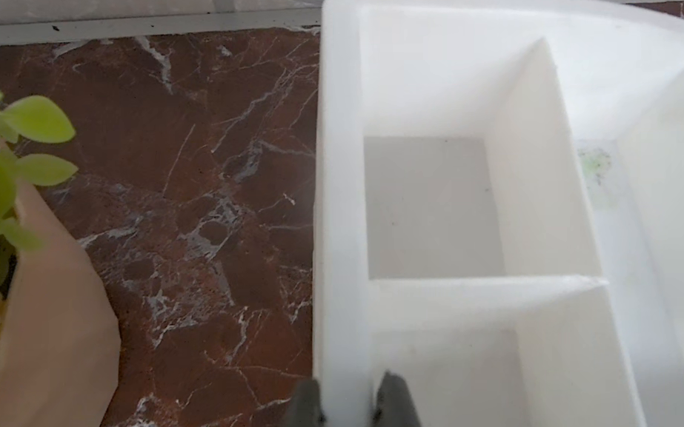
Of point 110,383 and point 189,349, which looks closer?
point 110,383

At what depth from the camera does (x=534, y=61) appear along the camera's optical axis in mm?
140

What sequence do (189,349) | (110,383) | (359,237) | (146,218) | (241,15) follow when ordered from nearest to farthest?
(359,237)
(110,383)
(189,349)
(146,218)
(241,15)

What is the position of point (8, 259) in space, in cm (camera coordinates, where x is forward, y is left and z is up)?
(19.4, 12.4, -1.4)

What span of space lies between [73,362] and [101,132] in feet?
0.68

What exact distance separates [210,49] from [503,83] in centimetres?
33.6

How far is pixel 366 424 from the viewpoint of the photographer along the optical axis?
0.297ft

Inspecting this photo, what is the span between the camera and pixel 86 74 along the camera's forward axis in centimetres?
40.9

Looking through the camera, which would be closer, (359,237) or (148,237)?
(359,237)

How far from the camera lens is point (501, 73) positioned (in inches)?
5.70

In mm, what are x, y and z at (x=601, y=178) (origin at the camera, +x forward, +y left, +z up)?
(172, -90, 12)

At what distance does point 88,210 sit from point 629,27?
361 millimetres

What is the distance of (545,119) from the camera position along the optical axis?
139 mm

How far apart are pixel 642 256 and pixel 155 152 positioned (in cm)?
33.6

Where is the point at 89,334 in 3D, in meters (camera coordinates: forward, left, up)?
(0.262, 0.124, -0.053)

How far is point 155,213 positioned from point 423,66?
28.8cm

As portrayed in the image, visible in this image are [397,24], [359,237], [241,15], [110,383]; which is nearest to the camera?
[359,237]

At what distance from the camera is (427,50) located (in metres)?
0.13

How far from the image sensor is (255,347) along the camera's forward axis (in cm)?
35.2

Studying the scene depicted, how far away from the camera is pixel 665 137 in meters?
0.16

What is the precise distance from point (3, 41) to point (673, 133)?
1.602 ft

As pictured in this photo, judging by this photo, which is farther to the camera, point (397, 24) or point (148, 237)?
point (148, 237)

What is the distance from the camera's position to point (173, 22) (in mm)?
436
